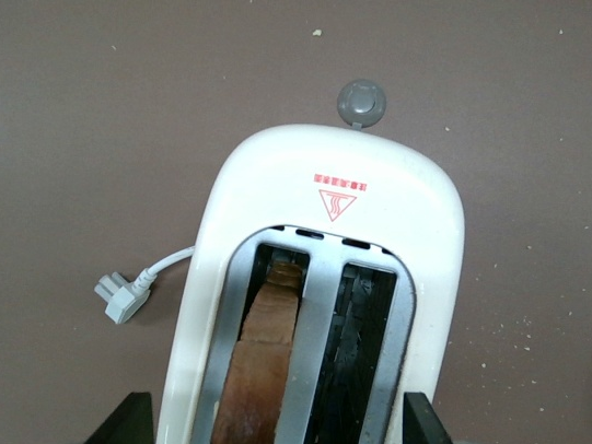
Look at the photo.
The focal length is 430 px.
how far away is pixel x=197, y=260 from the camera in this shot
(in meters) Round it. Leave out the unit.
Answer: 0.20
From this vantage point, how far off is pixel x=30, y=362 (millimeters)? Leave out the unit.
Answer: 370
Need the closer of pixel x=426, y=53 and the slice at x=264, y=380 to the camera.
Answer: slice at x=264, y=380
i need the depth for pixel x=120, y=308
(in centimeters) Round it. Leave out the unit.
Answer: 34
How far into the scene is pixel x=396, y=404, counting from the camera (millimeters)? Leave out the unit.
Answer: 191
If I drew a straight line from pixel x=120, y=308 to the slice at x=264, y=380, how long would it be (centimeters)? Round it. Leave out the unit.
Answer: 24
